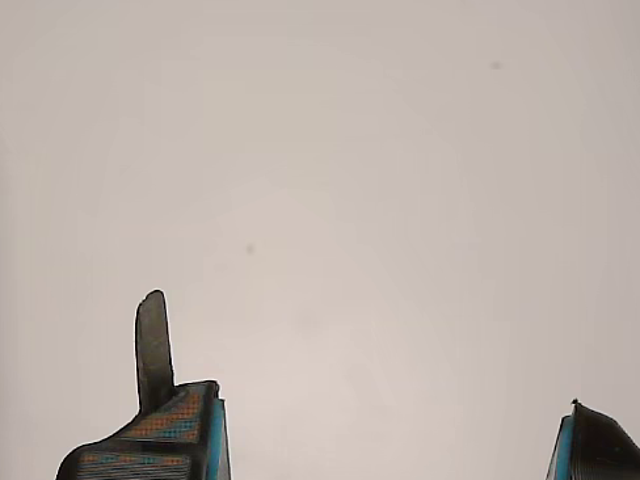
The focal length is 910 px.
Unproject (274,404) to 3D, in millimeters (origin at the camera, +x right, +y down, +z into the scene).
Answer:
(-15, 54, 291)

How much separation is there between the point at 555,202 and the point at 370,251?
72 mm

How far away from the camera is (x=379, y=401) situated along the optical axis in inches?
11.48

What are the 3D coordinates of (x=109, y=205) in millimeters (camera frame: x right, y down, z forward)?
(-76, -13, 322)

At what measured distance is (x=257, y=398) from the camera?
0.29 m

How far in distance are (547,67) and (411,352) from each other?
0.13 meters

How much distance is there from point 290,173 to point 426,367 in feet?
0.28

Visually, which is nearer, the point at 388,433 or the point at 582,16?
the point at 388,433

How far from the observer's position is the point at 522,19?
14.15 inches

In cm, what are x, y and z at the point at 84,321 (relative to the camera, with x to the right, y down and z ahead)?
(-8.1, 2.8, 30.3)

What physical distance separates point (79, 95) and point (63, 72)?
0.56 inches

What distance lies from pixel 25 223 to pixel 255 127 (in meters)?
0.09

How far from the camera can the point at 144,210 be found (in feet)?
1.05

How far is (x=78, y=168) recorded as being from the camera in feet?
1.08

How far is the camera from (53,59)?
0.35m

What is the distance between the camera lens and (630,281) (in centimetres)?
30.9

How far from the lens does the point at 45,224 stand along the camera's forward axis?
0.32m

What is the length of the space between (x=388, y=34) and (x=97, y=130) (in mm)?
121

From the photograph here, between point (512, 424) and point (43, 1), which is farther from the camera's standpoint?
point (43, 1)

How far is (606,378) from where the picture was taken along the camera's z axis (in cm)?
29.3
